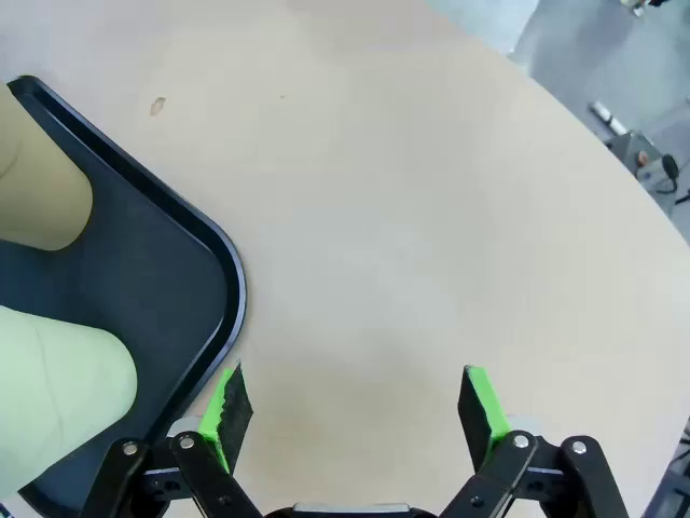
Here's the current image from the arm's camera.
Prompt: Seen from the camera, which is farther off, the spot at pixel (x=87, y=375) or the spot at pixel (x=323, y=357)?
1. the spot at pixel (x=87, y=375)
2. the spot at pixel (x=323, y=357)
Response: 2.

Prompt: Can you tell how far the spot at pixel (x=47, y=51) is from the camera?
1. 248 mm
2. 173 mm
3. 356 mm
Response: 1.

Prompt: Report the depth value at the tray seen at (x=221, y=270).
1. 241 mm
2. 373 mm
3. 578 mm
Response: 1.

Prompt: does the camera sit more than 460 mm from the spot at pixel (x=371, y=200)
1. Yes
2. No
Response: 2.

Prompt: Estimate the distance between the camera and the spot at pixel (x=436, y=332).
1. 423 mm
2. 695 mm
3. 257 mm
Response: 3.

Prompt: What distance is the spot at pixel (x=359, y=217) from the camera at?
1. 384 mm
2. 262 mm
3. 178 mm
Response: 2.

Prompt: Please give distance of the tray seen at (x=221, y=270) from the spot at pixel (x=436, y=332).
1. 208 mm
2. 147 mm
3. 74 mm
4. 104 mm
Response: 2.

